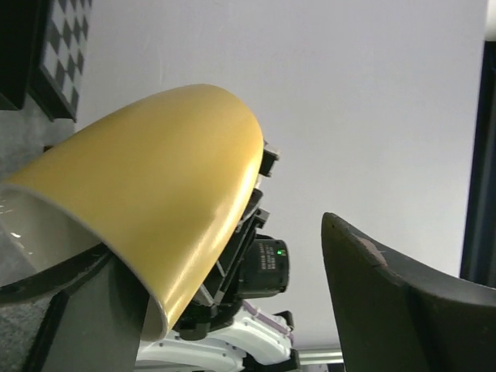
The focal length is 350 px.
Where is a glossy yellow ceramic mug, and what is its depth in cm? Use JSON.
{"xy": [140, 187], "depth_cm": 11.0}
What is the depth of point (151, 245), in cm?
10.5
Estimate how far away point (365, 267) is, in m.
0.091
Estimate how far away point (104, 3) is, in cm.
70.4
